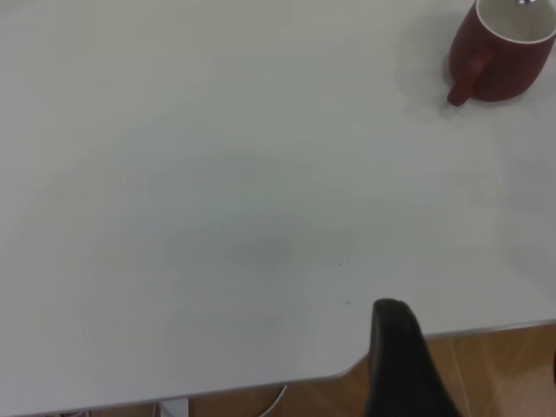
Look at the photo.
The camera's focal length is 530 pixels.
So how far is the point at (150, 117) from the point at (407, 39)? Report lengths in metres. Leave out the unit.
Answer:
0.302
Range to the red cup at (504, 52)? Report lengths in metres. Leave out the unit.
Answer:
0.507
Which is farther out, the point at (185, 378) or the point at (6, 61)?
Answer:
point at (6, 61)
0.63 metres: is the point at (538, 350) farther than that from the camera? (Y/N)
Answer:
Y.
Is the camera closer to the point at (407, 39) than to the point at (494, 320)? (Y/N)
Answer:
N.
